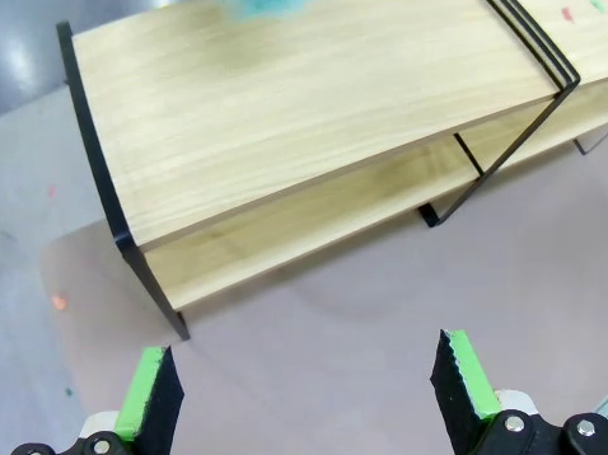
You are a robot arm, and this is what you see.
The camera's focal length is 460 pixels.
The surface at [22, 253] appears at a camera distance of 137 centimetres.
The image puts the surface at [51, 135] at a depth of 156 centimetres.
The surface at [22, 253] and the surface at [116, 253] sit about 104 centimetres from each other.
